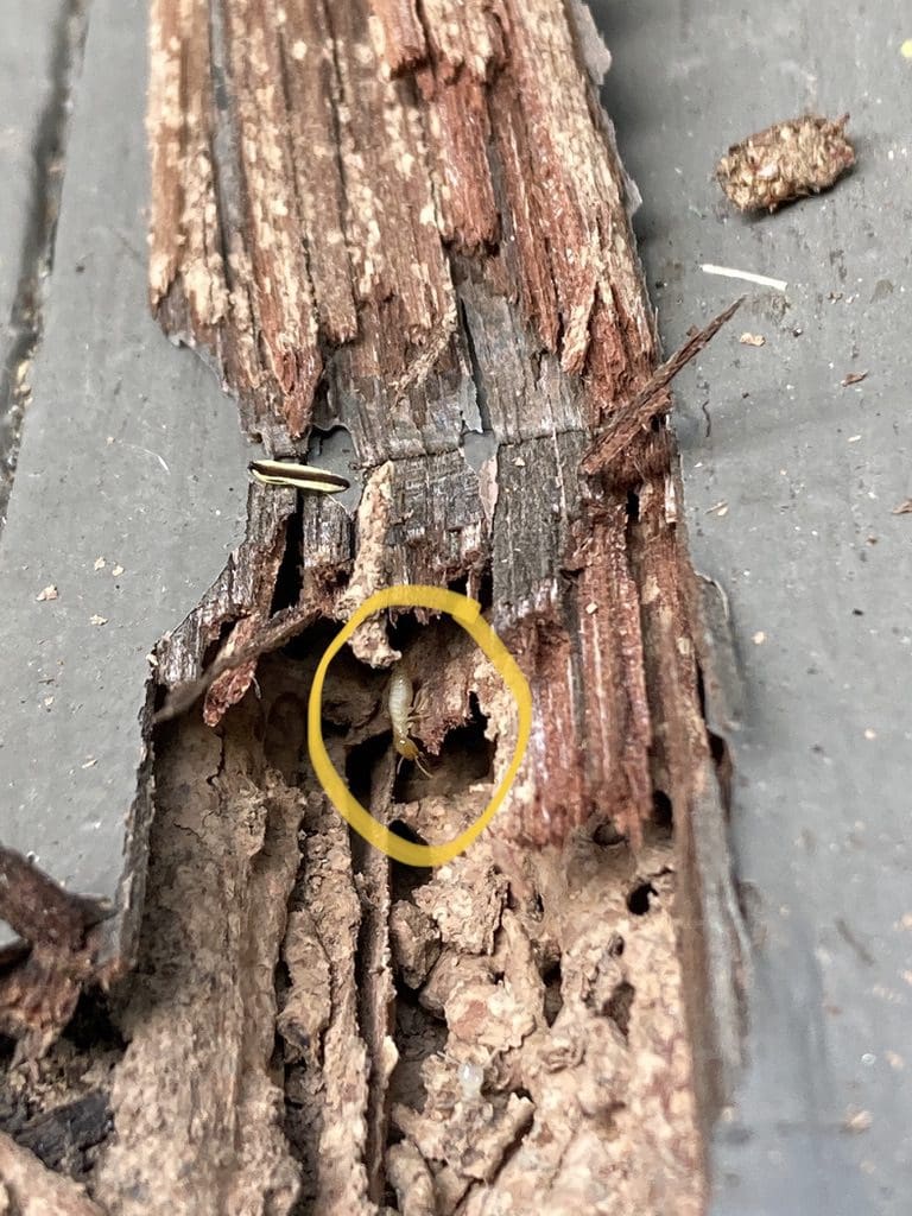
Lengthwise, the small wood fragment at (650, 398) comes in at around 0.012 m.
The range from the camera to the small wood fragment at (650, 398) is 0.072 m.
